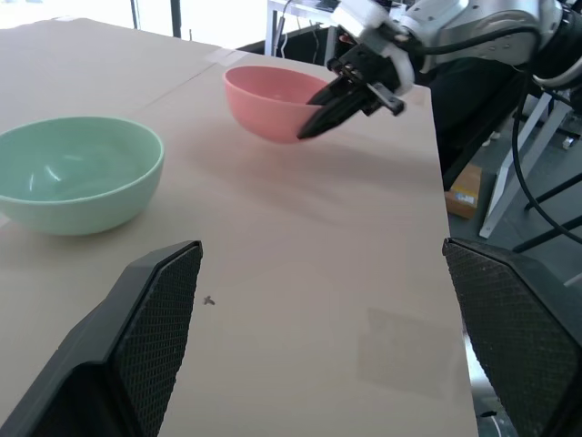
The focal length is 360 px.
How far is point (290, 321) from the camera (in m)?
0.243
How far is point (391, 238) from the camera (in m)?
0.320
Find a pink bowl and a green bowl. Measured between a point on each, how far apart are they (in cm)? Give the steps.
Pink bowl: at (269, 109), depth ≈ 35.7 cm
Green bowl: at (79, 175), depth ≈ 32.7 cm
Gap across the image ≈ 18.6 cm
Depth gap = 35.7 − 32.7 = 3.0 cm
Distance = √(gap across the image² + depth gap²) = √(18.6² + 3.0²) = 18.8 cm
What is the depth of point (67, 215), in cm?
23.9
